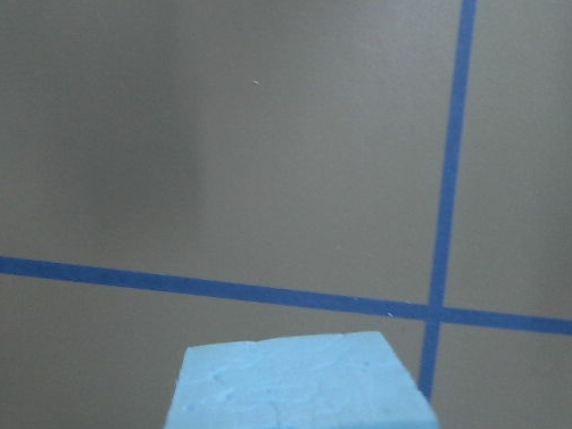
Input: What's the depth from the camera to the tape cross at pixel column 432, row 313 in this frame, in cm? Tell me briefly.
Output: It's 33.7 centimeters away.
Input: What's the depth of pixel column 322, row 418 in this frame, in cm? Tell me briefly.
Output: I'd estimate 10.2 centimeters.
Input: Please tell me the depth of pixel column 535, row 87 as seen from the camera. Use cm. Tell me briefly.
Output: Its depth is about 34.7 centimeters.
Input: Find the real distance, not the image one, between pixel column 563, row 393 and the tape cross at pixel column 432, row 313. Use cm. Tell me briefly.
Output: About 10.2 centimeters apart.
